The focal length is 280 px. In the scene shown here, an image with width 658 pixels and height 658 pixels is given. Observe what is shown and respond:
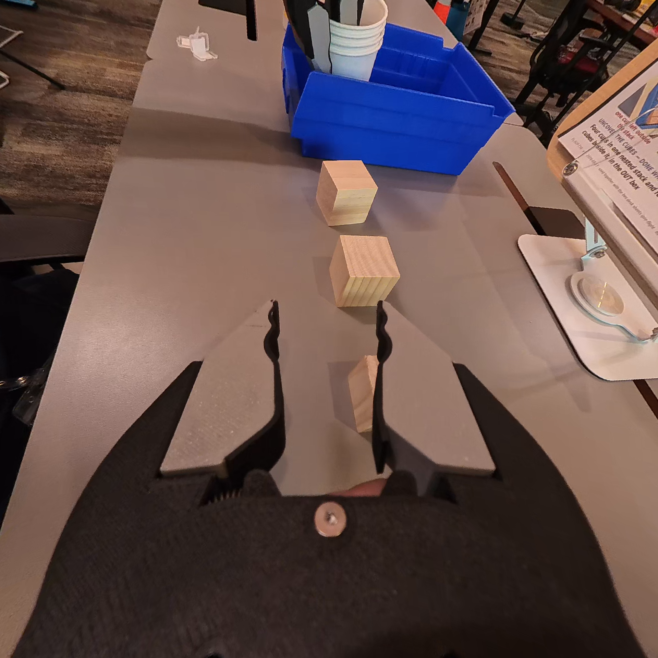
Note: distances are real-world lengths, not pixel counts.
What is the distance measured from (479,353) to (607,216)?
0.172 meters

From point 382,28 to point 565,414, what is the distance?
1.558ft

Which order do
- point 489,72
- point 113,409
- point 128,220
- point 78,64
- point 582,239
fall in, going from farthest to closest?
1. point 489,72
2. point 78,64
3. point 582,239
4. point 128,220
5. point 113,409

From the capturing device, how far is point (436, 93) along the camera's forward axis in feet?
1.673

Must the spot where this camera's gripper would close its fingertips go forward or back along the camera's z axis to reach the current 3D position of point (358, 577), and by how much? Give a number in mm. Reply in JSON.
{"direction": "back", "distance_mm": 110}

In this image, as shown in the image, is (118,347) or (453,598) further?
(118,347)

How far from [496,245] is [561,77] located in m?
2.637

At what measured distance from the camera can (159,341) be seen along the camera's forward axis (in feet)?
0.770

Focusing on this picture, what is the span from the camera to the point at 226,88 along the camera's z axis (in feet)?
1.441

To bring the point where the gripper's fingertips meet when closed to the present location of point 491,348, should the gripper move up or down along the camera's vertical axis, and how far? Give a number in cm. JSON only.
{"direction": "down", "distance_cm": 3.6}

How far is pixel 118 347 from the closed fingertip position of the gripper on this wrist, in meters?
0.189

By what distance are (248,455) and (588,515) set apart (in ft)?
1.078

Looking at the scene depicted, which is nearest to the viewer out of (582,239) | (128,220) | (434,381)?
(434,381)

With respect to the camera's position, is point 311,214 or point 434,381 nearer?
point 434,381

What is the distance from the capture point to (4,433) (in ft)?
0.764

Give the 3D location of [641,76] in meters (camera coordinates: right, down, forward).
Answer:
(0.304, -0.246, 0.269)

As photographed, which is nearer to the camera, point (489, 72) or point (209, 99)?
point (209, 99)

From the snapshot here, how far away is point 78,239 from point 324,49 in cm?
44.3

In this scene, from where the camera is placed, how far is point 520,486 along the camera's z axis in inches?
2.31

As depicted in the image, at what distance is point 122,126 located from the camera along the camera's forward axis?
1483 mm

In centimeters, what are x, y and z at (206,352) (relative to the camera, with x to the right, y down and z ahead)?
(-10.6, 2.0, 23.9)

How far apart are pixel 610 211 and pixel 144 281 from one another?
0.443m

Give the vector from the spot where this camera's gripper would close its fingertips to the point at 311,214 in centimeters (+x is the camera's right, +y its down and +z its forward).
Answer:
(-2.2, -12.9, 19.3)

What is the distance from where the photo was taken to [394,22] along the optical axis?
0.772 meters

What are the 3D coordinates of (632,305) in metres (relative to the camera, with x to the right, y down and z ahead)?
(0.425, -0.033, 0.387)

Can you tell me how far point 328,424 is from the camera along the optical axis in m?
0.232

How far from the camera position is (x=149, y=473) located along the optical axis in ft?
0.198
